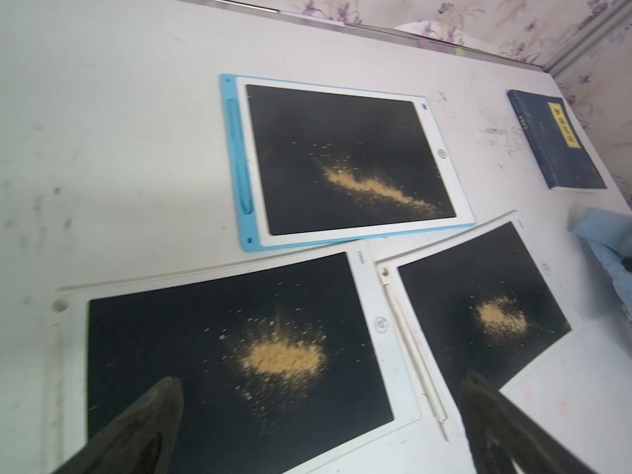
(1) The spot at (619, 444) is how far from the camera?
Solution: 31.1 cm.
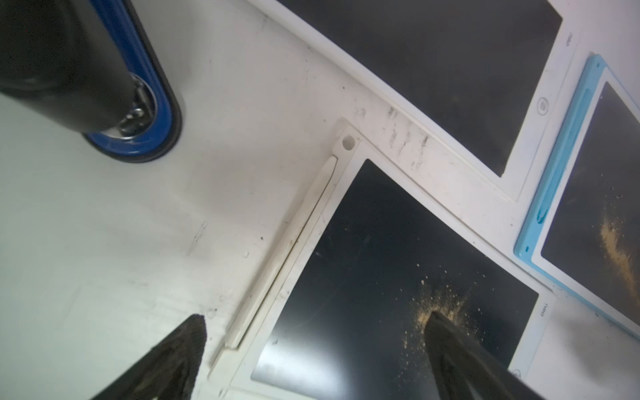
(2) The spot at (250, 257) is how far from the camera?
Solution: 12.9 cm.
